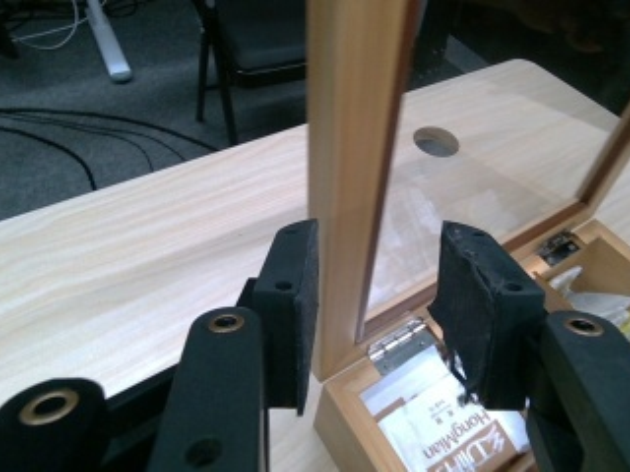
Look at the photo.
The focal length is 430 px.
(1) Tell me whether the surface at (300, 356) is closer to the camera than the surface at (4, 140). Reply YES or NO.
Solution: YES
(2) Need the camera-distance difference: the surface at (91, 134) minus the surface at (256, 63). Roughly is fine.
Solution: That's about 0.4 m.
(3) Depth estimate for the surface at (292, 103), please. Roughly is fine.
Solution: Somewhere near 1.5 m.
